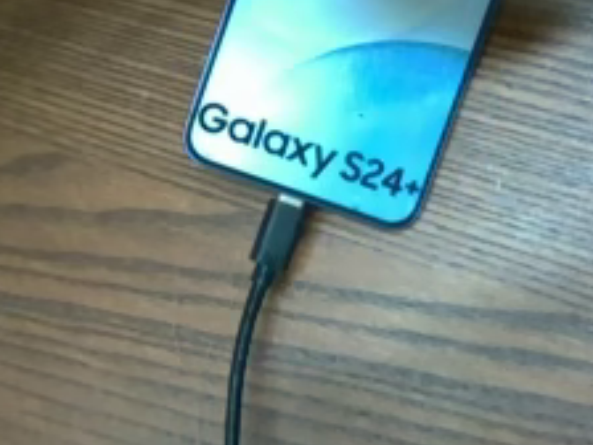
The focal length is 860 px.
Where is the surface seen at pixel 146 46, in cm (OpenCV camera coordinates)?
(-5.4, -6.2, 30.2)

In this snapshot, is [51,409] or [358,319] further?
[51,409]

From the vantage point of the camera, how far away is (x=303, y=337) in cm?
28.1

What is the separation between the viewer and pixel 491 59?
274mm

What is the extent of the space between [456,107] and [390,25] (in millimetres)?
32

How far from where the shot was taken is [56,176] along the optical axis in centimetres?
30.7

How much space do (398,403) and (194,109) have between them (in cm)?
11.2

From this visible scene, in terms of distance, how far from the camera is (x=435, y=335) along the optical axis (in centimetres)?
27.1

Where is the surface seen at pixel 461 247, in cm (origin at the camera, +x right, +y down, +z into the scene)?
(4.9, 0.8, 27.2)

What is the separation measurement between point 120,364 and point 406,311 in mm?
100

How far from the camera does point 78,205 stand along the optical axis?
304mm

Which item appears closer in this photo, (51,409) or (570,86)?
(570,86)

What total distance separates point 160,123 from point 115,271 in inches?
2.14

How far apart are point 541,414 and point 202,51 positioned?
0.518ft

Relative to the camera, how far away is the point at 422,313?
27.3 centimetres

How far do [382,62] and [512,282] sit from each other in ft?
0.25

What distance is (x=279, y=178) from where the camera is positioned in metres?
0.27

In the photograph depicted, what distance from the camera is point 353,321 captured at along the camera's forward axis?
0.28 metres

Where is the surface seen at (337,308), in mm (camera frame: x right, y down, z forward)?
(12, 27, 279)

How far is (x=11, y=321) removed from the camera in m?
0.31

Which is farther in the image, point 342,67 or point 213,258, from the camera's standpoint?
point 213,258
